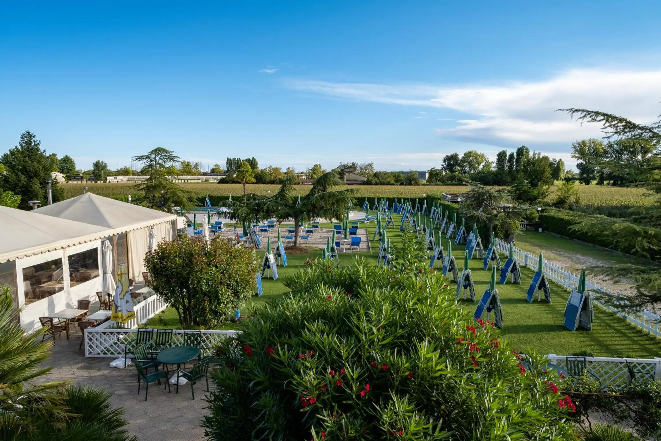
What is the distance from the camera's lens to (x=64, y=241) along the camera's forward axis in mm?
9148

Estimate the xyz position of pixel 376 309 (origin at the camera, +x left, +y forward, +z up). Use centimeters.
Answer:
(-40, 344, -78)

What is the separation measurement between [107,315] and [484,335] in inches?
333

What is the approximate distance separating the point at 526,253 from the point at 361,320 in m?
14.7

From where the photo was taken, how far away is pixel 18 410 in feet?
9.89

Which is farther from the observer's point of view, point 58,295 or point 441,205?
point 441,205

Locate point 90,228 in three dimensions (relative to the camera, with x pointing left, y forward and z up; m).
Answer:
(6.46, 10.60, -0.23)

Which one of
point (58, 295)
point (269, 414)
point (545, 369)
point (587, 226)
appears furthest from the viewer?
point (58, 295)

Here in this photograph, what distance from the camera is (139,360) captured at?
266 inches

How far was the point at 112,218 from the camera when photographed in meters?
12.1

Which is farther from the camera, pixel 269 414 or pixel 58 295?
pixel 58 295

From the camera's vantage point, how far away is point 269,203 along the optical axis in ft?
60.6

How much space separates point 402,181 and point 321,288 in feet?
229

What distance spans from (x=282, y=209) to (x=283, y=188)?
1.56 m

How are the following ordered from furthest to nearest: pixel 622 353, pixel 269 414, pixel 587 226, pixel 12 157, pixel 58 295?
1. pixel 12 157
2. pixel 58 295
3. pixel 622 353
4. pixel 587 226
5. pixel 269 414

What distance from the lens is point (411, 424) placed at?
2.62 meters

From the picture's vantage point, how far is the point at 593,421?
5828mm

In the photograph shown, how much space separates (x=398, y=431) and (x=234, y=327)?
264 inches

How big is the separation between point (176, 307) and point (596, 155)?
8894 millimetres

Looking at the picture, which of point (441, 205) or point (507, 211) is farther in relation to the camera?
point (441, 205)

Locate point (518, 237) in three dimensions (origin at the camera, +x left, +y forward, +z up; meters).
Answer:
(-11.53, 24.12, -1.03)

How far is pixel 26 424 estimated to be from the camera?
290 cm

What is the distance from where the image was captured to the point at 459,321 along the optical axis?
3604 mm
